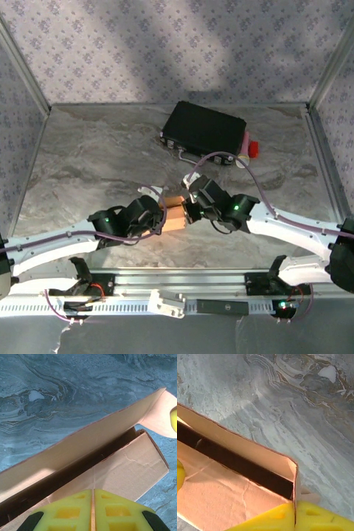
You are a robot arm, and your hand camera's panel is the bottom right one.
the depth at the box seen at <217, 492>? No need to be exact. about 13 centimetres
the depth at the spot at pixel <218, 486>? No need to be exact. about 13 centimetres
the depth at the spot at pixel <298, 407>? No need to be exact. about 24 centimetres
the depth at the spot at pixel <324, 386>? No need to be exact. about 24 centimetres
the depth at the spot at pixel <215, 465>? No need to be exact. about 13 centimetres
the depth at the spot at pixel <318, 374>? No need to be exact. about 24 centimetres
